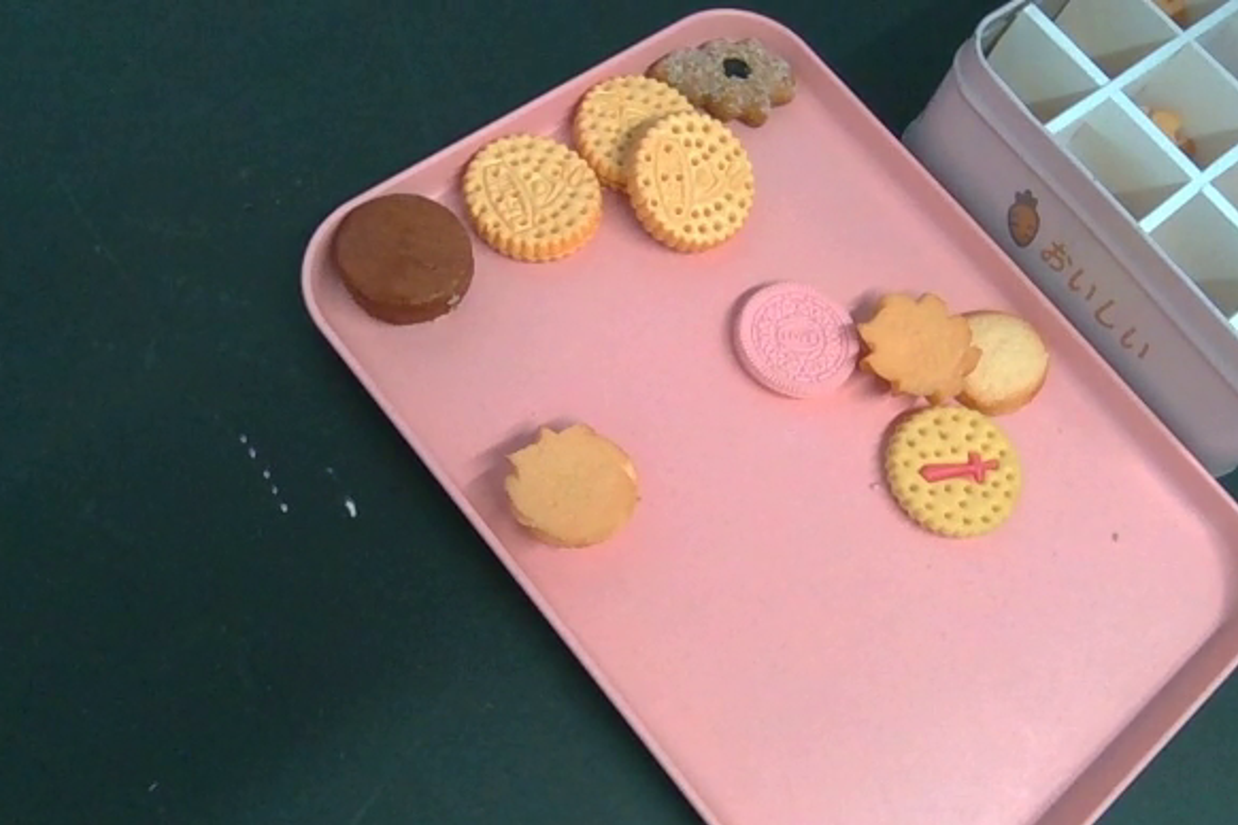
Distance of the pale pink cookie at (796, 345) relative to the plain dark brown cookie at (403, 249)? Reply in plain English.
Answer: From the plain dark brown cookie at (403, 249) to the pale pink cookie at (796, 345) it is 13.8 cm.
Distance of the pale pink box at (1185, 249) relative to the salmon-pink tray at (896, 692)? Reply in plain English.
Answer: From the salmon-pink tray at (896, 692) to the pale pink box at (1185, 249) it is 19.3 cm.
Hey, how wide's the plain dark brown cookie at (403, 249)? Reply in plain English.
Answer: The plain dark brown cookie at (403, 249) has a width of 4.3 cm.
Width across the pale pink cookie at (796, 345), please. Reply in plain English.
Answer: In reality, the pale pink cookie at (796, 345) is 4.4 cm wide.
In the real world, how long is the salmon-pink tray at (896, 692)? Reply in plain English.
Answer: At its longest, the salmon-pink tray at (896, 692) measures roughly 30.7 cm.
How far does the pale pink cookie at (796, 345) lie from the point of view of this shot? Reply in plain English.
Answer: The z-distance from the camera to the pale pink cookie at (796, 345) is 32.5 cm.
